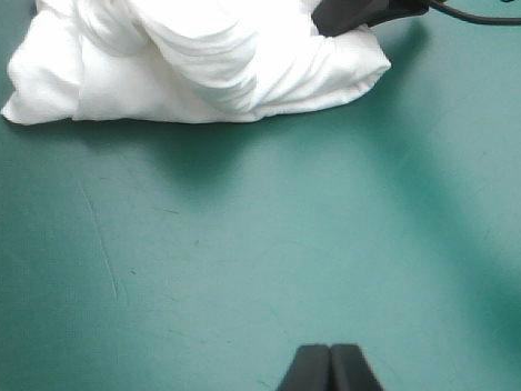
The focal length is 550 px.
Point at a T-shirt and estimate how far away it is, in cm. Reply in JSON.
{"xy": [187, 54], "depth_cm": 29.7}
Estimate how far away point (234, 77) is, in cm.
32.5
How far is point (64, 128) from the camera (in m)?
0.35
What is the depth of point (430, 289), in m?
0.37
